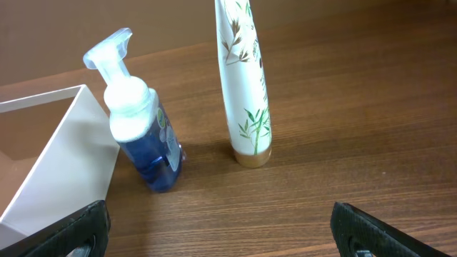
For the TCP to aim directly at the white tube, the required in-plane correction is 2 cm right and 2 cm up.
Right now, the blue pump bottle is 15 cm from the gripper tips.
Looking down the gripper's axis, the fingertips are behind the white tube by 13 cm.
